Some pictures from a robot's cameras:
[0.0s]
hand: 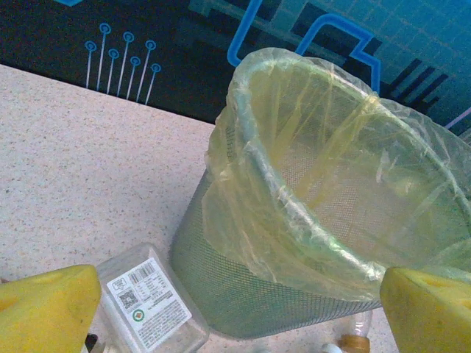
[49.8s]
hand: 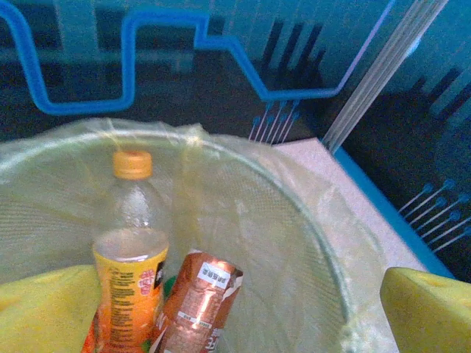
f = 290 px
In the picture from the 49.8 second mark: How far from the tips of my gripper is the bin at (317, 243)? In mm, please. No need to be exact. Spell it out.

one hundred thirty-nine millimetres

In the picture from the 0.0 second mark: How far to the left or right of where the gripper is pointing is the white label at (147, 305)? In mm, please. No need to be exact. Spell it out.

left one hundred one millimetres

